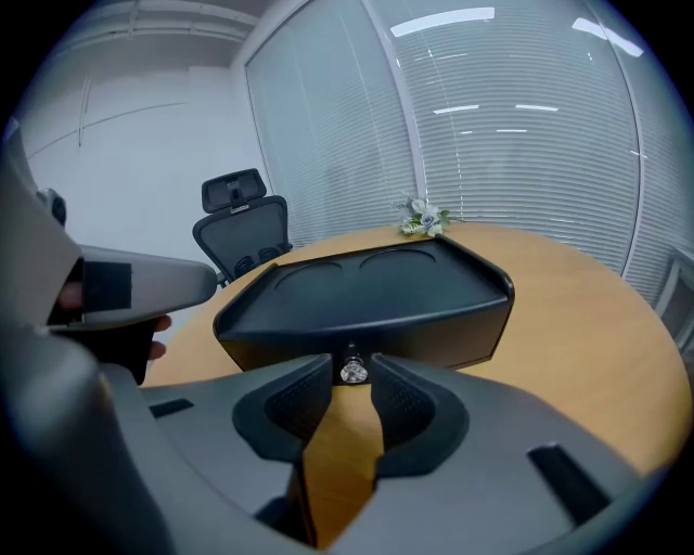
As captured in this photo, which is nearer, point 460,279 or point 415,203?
point 460,279

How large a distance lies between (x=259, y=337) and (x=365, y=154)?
0.829 meters

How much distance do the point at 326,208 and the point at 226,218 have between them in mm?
541

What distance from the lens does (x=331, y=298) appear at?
12.7 centimetres

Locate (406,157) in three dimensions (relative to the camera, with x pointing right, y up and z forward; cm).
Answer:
(23.2, 49.6, 57.6)

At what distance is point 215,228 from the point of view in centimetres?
60.9

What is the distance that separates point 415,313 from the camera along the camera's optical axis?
0.299 ft

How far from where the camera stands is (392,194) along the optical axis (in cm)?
68.8

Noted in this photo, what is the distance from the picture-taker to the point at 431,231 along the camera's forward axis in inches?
15.56

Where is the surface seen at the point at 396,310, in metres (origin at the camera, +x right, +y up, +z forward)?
(0.028, -0.021, 0.098)

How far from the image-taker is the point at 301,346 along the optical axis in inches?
4.06

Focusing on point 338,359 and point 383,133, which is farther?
point 383,133

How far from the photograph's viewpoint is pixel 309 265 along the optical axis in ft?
0.668

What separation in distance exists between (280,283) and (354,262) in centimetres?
8.5

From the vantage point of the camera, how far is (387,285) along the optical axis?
0.126m

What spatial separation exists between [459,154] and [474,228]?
31.2 cm

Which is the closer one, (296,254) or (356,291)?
(356,291)

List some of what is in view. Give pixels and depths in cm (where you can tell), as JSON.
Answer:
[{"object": "office chair", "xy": [241, 233], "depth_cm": 71.0}, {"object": "round wooden table", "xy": [586, 326]}, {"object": "drawer", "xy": [434, 339], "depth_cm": 9.4}, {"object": "box", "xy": [369, 287], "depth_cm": 12.8}]
